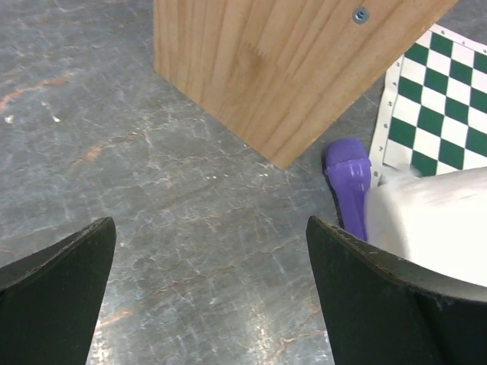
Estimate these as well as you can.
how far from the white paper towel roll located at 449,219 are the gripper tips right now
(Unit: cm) approximately 19.0 cm
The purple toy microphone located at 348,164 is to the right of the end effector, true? yes
